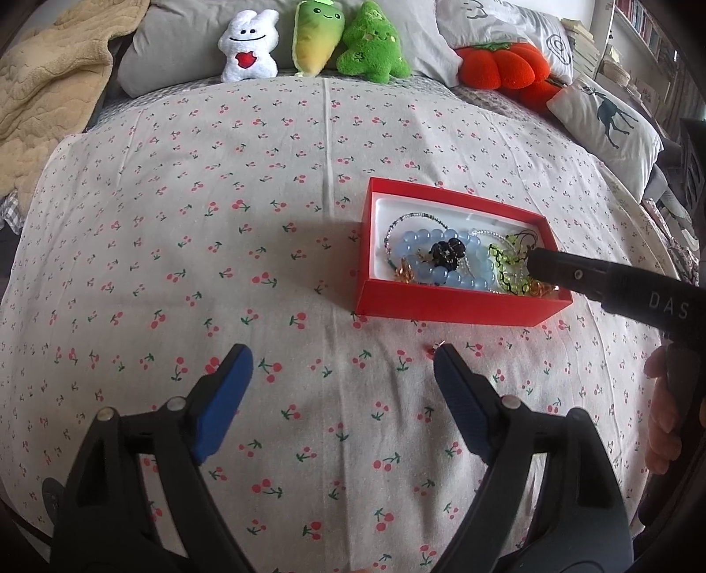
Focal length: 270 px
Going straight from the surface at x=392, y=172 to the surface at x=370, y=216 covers 13.5 centimeters.
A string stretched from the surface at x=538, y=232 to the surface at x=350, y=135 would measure 24.6 centimeters.
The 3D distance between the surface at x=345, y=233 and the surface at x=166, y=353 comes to 17.8 centimeters.
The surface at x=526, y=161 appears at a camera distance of 34.6 centimeters.
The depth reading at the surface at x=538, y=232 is 21.0 centimeters.
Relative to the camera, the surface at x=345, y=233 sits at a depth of 24.0 centimeters.
